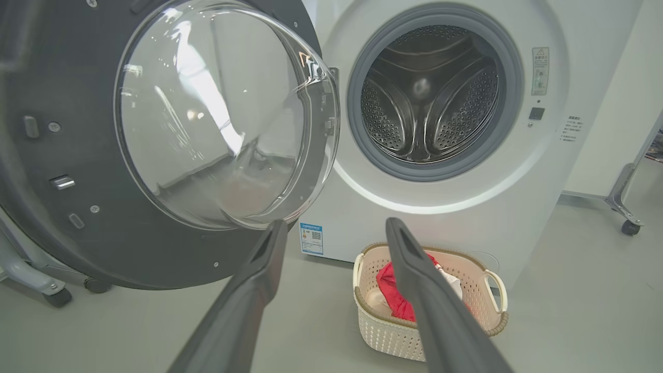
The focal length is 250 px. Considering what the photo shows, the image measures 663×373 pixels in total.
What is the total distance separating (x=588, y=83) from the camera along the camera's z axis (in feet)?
1.303

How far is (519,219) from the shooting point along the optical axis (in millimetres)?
552

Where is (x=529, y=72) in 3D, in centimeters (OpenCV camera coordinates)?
(34.0, -21.8, 42.4)

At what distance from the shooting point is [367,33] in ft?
1.535

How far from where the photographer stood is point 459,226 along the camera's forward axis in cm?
60.1

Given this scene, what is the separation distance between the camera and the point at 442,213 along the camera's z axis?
589 millimetres

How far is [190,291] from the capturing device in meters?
0.516

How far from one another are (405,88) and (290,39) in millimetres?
558

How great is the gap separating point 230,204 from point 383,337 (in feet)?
1.244

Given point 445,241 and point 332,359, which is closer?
point 332,359

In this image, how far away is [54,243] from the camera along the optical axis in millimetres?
204

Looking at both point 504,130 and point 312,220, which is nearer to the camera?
point 504,130

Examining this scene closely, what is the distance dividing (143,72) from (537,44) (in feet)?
1.828

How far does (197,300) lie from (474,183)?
626mm

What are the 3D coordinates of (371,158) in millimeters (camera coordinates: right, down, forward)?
(87, -91, 573)

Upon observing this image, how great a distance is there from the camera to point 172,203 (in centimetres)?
27.5

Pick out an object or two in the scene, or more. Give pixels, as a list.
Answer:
- caster [630, 225]

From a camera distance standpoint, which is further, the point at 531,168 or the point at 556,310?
the point at 556,310
